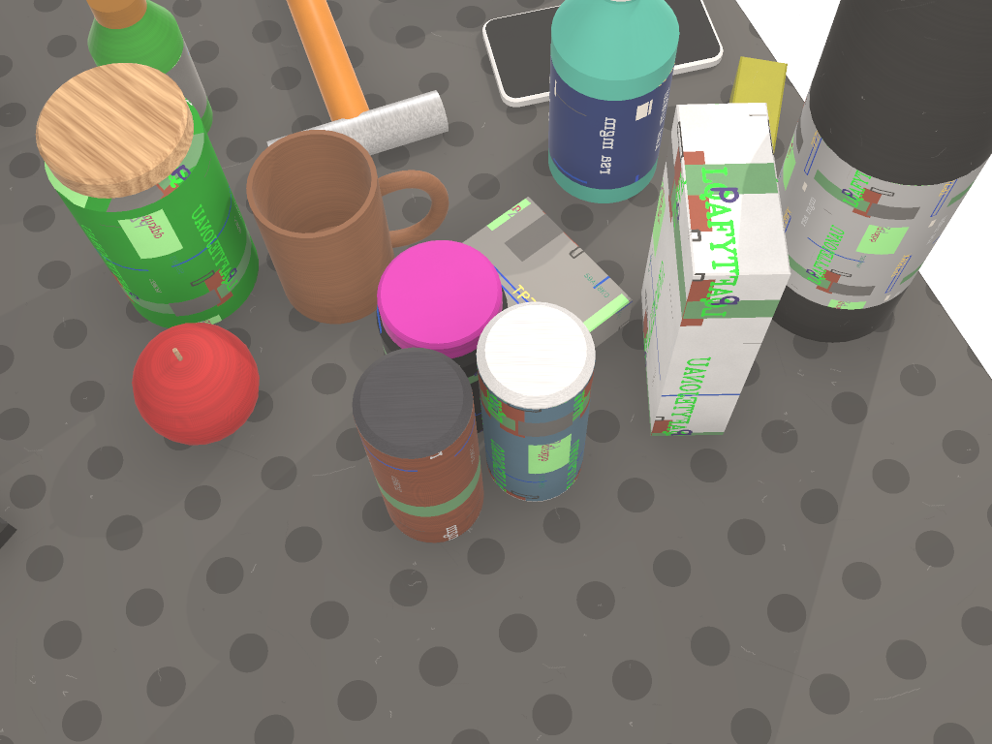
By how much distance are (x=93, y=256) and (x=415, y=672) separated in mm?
323

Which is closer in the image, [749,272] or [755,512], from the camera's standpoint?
[749,272]

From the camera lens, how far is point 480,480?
0.56 metres

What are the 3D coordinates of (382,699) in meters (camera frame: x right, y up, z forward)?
(-0.057, -0.165, 0.552)

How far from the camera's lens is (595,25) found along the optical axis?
56.3 cm

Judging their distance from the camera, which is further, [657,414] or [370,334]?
[370,334]

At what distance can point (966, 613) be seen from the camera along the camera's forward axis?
1.845 ft

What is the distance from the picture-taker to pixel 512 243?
0.63 metres

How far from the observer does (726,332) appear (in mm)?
496

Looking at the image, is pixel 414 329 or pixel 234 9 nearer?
pixel 414 329

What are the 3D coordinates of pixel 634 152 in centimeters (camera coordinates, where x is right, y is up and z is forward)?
(8.0, 12.7, 63.4)

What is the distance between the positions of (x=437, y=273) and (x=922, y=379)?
0.950 ft

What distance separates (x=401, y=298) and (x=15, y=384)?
26.2cm

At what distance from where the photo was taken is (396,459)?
0.47 metres

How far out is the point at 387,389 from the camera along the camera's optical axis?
1.567 feet

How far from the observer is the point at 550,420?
0.49 metres

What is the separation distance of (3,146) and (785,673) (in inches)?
22.51
